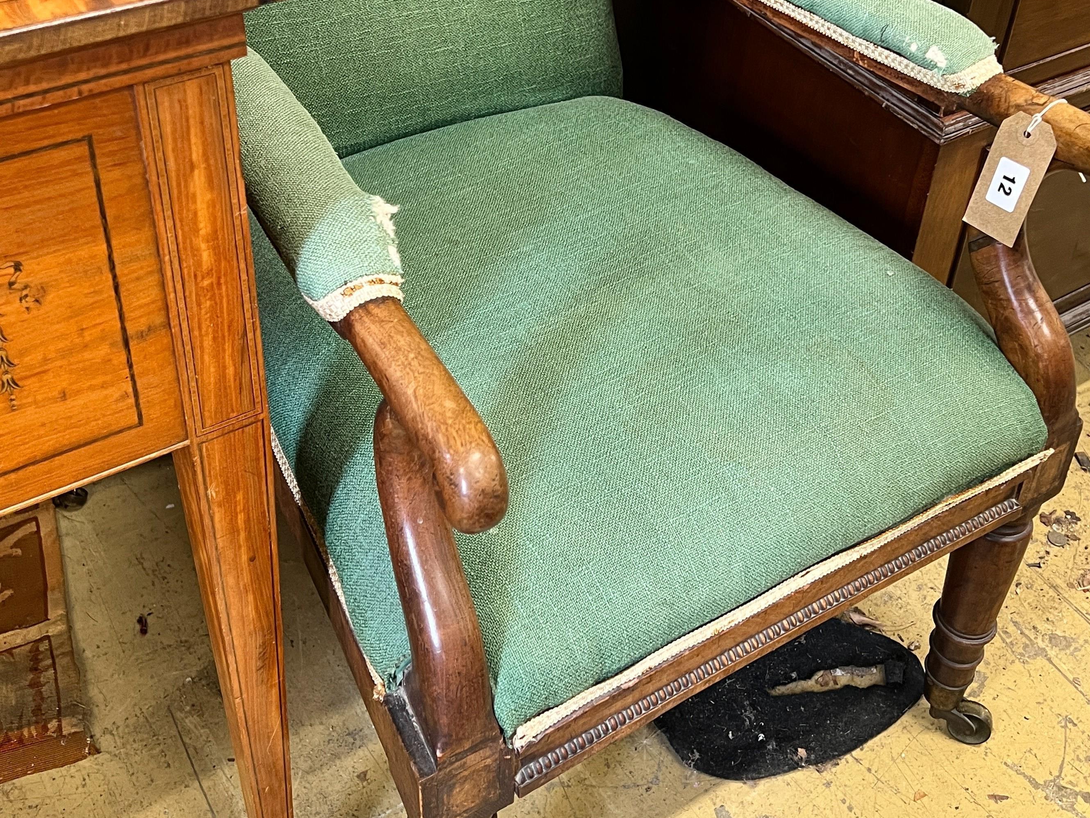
Operator: Which is at less depth: the chair's right arm support seen at (412,409) or the paper auction tag seen at (1011,176)? Answer in JSON.
Robot: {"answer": "chair's right arm support"}
Operator: Teleop here, how wide is the paper auction tag seen at (1011,176) so I can set the jaws? In cm, please. Answer in JSON.
Robot: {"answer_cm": 3.8}
Operator: distance camera the tapered table leg seen at (227,442)
In cm, please. Answer in JSON.
Robot: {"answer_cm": 107.7}
